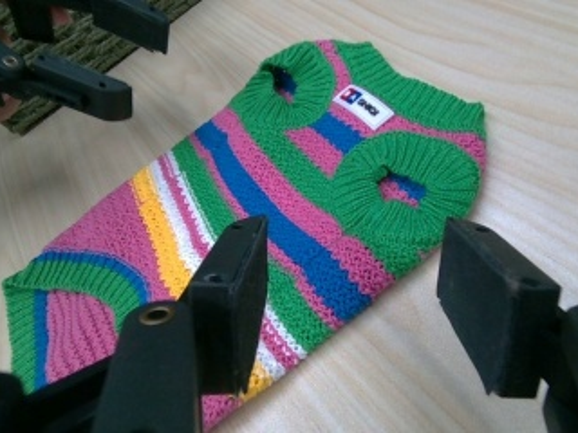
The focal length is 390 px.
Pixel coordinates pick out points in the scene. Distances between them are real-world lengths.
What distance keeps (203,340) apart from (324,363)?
0.312 feet

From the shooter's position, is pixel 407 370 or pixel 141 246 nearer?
pixel 407 370

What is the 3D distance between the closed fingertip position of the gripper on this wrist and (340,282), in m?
0.050

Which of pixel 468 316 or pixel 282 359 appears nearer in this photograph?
pixel 468 316

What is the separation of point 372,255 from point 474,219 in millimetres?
47

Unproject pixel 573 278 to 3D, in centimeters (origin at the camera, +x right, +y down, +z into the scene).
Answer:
(10.4, 2.3, 13.5)

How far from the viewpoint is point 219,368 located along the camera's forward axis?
7.6 centimetres

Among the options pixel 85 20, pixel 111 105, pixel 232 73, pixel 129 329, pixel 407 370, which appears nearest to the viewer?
pixel 129 329

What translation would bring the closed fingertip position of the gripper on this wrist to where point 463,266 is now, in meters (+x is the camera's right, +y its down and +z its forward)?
(0.024, 0.003, -0.024)

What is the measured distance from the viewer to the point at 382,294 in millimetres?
161

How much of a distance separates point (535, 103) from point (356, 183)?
92 mm

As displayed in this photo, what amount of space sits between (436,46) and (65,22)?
21.1 cm

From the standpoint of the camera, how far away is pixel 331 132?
0.679ft

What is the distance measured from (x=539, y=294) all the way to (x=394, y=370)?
9.0 centimetres

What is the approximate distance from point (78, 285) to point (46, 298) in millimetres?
31

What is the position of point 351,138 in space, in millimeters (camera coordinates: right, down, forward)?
(32, -40, 198)

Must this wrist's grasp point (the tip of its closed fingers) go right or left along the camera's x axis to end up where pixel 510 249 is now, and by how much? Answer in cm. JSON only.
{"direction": "right", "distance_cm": 3.1}

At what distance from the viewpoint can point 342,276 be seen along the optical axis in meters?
0.159

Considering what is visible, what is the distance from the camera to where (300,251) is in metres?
0.174

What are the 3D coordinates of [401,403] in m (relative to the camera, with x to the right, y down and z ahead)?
(0.041, 0.068, 0.138)

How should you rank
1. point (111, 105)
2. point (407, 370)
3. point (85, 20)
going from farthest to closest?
point (85, 20) → point (111, 105) → point (407, 370)

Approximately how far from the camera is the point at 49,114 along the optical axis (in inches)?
14.30

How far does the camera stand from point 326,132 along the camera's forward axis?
20.9cm

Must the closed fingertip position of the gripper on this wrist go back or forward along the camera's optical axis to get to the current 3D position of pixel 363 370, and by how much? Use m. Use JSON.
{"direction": "forward", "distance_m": 0.038}

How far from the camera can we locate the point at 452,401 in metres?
0.132

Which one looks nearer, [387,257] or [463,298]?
[463,298]

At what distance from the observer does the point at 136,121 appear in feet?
0.993
